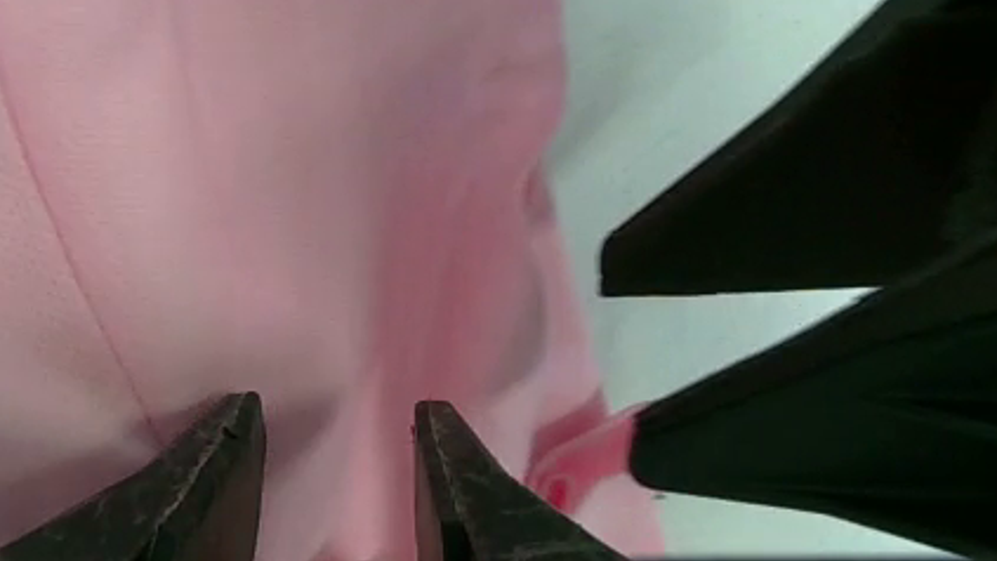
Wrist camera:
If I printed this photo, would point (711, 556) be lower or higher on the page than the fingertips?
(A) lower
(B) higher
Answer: A
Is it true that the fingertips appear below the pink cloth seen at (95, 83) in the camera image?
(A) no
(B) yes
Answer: B
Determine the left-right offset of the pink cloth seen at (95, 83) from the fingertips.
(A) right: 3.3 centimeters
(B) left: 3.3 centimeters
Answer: B
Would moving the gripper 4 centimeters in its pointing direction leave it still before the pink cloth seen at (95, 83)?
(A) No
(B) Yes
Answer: A
